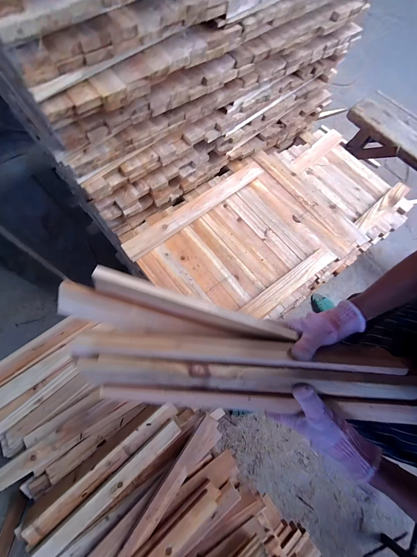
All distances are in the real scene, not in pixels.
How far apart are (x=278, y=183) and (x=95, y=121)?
600 mm

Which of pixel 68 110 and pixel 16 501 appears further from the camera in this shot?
pixel 16 501

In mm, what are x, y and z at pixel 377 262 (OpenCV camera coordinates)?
(937, -76, 1351)

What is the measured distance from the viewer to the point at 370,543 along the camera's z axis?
2.751ft

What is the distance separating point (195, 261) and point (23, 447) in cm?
75.8

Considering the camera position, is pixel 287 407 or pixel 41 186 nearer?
pixel 287 407

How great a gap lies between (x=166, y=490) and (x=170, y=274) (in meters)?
0.640

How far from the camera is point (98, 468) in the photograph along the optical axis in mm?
613

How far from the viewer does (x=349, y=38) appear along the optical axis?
0.784 meters

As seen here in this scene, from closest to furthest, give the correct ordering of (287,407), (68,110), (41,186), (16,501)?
1. (287,407)
2. (68,110)
3. (16,501)
4. (41,186)

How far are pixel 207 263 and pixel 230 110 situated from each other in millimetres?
445

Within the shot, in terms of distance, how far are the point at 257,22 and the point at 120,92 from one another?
37.4 cm

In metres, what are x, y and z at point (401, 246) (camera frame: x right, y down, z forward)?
(1.084, -0.167, 1.383)

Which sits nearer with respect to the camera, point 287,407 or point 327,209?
point 287,407

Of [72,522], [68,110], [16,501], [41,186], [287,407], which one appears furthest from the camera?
[41,186]

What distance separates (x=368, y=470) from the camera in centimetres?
29.9

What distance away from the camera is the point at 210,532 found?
60.3 cm

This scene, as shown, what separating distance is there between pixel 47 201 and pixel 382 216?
1.554 m

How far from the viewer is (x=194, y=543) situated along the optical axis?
0.588 m

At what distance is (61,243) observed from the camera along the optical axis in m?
1.221

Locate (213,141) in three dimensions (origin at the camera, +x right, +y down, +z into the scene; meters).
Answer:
(0.012, -0.408, 0.733)

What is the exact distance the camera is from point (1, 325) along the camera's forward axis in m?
0.980

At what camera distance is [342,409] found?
13.57 inches
